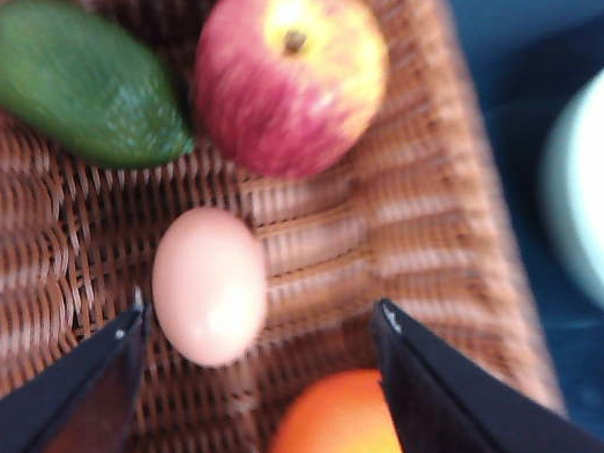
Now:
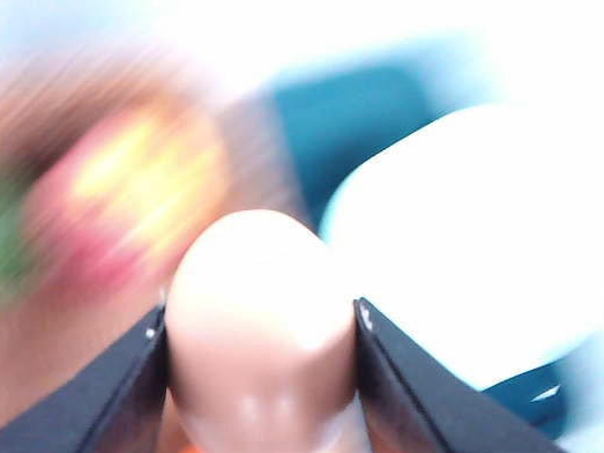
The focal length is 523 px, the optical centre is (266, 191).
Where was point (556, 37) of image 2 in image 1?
out of view
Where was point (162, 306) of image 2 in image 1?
on the gripper
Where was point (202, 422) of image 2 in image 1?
moved
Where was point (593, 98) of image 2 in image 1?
out of view
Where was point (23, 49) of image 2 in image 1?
out of view
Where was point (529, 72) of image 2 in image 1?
out of view
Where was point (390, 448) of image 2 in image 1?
on the gripper
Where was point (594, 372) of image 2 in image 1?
out of view
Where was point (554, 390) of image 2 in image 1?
out of view
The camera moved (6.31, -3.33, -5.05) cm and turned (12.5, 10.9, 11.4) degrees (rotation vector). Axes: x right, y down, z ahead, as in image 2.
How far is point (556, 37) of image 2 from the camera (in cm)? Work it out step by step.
Same point in image 1: out of view, so can't triangulate
Depth ≈ 49.1 cm
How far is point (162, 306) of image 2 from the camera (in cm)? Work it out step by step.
Same point in image 1: it moves with the camera, so can't triangulate
Depth ≈ 12.2 cm
